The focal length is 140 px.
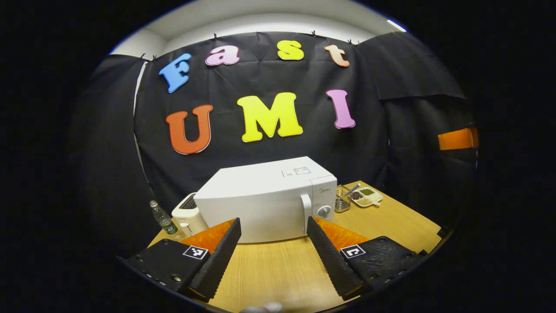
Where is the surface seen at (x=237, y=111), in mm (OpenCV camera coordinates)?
(-216, -293, 708)

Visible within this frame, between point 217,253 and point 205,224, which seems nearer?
point 217,253

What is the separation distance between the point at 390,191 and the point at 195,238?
111.3 centimetres

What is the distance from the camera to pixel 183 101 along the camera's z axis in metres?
0.614

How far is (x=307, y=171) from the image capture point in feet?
1.323

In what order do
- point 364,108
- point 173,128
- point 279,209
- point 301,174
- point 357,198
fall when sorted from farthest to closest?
point 364,108 → point 173,128 → point 357,198 → point 301,174 → point 279,209

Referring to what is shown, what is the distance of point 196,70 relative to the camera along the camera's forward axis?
58.7cm

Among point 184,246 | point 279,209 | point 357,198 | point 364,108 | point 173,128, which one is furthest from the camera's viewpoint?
point 364,108

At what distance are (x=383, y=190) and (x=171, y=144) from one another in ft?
4.679

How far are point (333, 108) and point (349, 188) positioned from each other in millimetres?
549

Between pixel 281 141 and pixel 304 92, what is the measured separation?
37.5 centimetres

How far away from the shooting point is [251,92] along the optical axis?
2.306 feet

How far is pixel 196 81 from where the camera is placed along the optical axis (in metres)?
0.610

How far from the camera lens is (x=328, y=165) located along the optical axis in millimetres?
813

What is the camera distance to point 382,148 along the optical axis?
2.472 feet

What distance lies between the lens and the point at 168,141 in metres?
0.623

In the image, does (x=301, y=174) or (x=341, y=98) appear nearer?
(x=301, y=174)

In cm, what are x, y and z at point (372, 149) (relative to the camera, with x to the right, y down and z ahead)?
(63.6, -6.7, 76.1)

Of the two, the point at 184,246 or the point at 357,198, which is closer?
the point at 184,246

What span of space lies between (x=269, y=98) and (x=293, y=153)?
38.8 cm

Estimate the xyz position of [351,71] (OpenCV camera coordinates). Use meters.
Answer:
(0.537, -0.704, 0.698)

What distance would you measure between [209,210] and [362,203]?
571mm

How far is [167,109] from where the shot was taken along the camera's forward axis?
0.587 meters
